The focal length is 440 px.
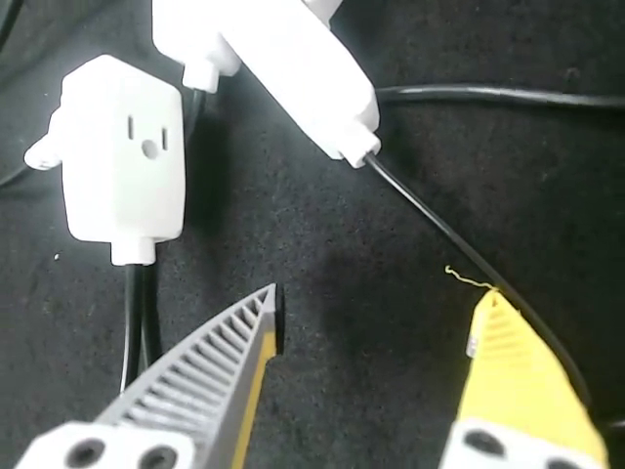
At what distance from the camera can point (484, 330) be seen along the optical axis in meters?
0.091

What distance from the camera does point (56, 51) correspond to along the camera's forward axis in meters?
0.174

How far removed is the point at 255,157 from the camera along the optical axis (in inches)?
5.70

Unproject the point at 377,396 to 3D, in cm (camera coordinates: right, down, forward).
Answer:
(2.2, 4.9, 12.9)

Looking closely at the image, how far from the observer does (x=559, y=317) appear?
11.6cm

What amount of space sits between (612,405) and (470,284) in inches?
1.75

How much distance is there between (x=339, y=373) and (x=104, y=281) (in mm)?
91

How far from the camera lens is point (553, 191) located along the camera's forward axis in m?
0.118

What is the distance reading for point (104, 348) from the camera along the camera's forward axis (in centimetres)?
16.0

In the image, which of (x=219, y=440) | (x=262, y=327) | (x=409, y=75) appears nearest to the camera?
(x=219, y=440)

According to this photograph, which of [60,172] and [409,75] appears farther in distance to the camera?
[60,172]

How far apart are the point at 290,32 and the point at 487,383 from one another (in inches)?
3.68

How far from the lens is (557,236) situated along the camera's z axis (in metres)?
0.117

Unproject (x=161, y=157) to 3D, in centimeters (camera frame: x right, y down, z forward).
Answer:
(-4.1, -2.1, 13.0)

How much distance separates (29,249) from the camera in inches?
6.82

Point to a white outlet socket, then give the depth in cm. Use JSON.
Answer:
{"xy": [122, 176], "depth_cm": 12.0}

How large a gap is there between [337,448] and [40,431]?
0.115 meters

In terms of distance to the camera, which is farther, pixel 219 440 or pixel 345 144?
pixel 345 144
